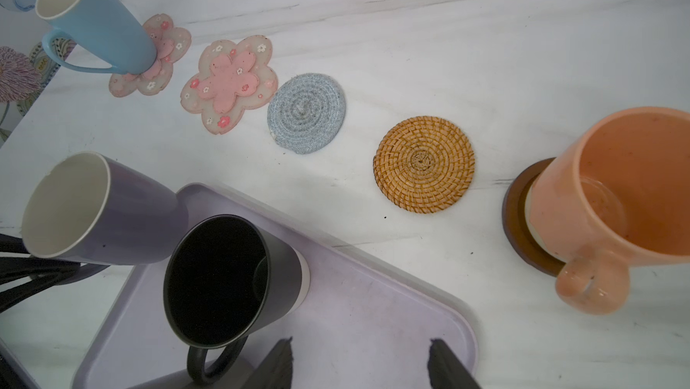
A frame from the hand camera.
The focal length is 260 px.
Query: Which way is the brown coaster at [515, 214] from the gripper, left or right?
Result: right
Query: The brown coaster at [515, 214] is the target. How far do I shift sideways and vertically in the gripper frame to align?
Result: right: 14.8 cm and down: 2.7 cm
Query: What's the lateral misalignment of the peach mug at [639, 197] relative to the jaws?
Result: right: 22.4 cm
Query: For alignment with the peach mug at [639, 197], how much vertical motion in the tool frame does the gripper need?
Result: up: 0.3 cm
